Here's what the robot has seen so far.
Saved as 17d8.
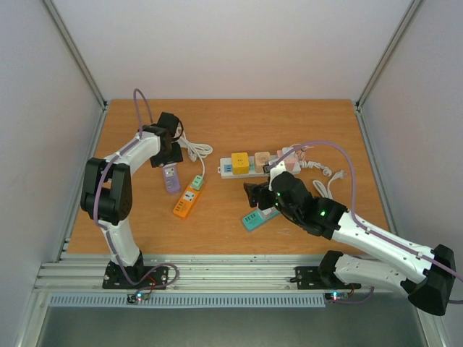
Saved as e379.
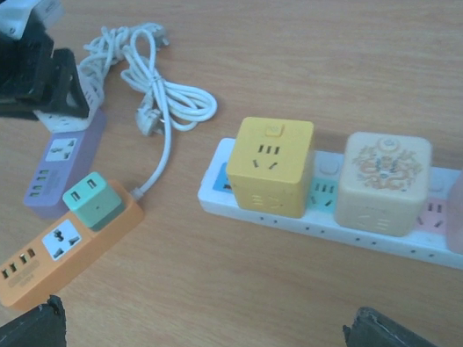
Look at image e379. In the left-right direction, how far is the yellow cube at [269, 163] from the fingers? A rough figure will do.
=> 48 millimeters to the right.
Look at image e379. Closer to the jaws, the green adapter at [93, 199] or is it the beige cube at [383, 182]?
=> The beige cube.
